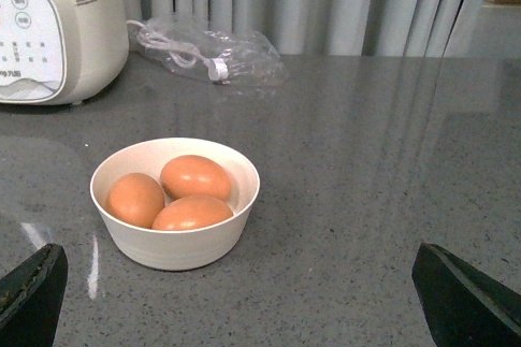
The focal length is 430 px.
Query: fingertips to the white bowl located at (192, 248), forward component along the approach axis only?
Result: About 12.9 cm, forward only.
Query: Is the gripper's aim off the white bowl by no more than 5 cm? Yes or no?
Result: No
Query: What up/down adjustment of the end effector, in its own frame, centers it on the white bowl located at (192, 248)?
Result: The gripper should go 11.3 cm down.
